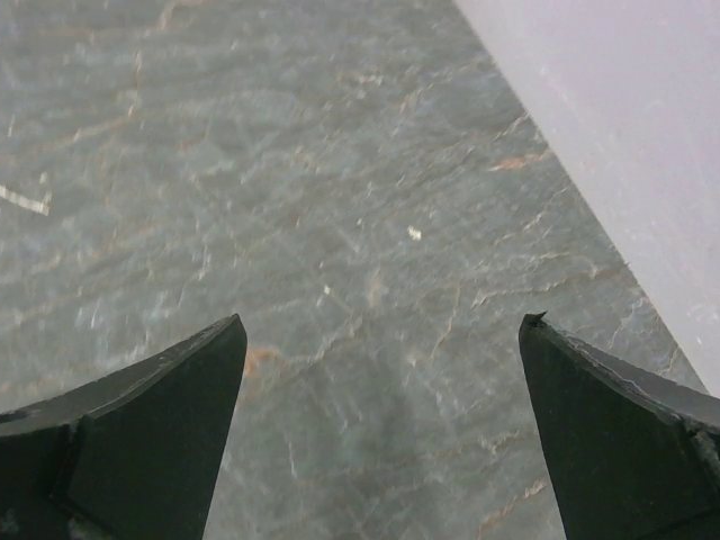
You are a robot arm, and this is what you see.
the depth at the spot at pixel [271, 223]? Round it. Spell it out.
Eleven inches.

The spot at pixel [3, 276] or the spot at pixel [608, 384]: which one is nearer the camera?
The spot at pixel [608, 384].

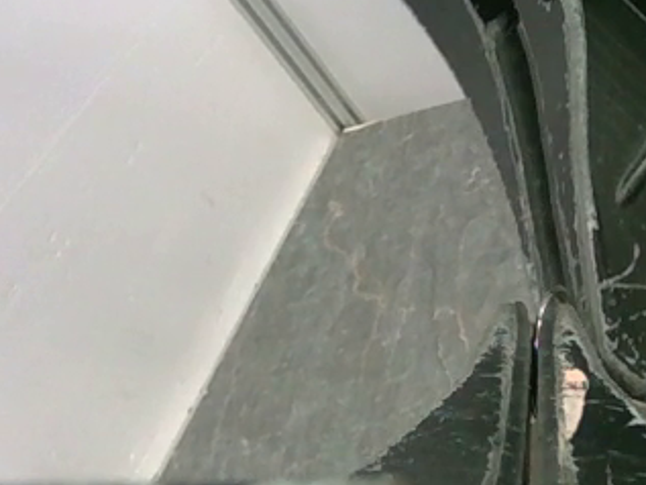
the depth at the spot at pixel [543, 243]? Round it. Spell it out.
Seven inches.

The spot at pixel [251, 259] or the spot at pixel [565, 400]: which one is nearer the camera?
The spot at pixel [565, 400].

